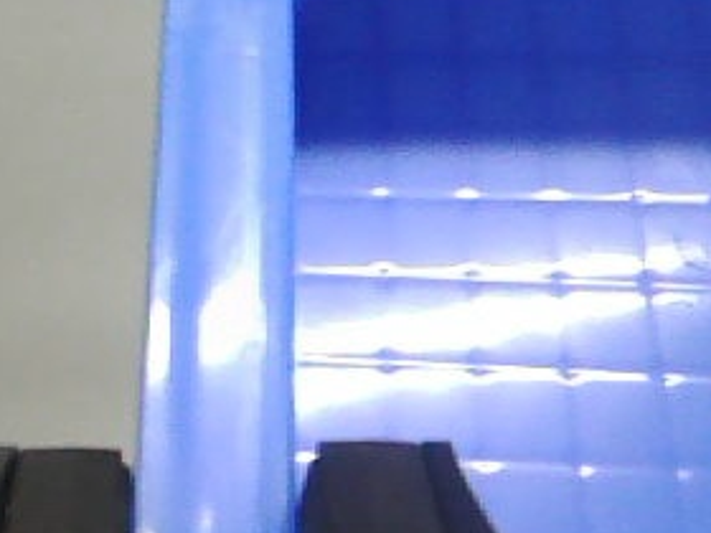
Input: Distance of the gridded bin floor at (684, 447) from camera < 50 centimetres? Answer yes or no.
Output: yes
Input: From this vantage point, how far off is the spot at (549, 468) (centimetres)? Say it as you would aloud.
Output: thirty-two centimetres
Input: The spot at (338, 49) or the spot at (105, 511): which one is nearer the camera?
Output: the spot at (105, 511)
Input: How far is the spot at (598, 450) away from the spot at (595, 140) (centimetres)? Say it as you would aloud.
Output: nine centimetres
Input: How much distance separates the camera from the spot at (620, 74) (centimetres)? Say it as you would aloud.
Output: forty-one centimetres
